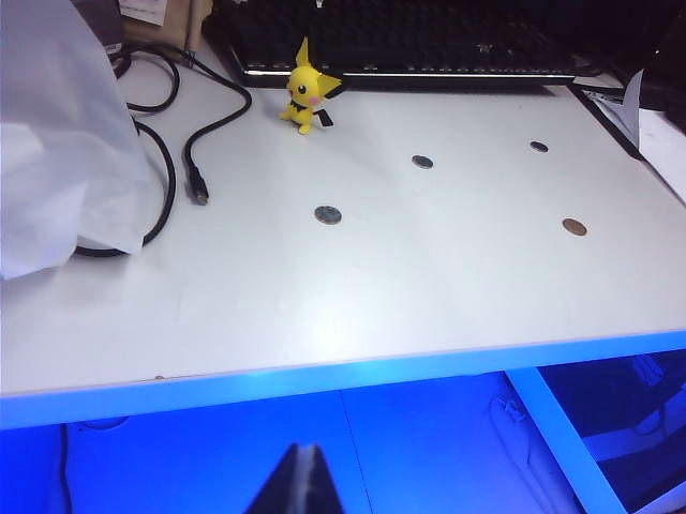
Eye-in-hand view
Is the silver-grey coin less than 10 centimetres away from the gripper tips or not? Write 1 for yes and 0 for no. 0
Do I correct left or right to get aligned with the white bag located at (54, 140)? left
Please tell me how far I should go up or down in the gripper's own frame to center on the white bag. (in cm) 0.3 up
How far is the white bag from me, looking through this camera (cm)? Digits only. 27.8
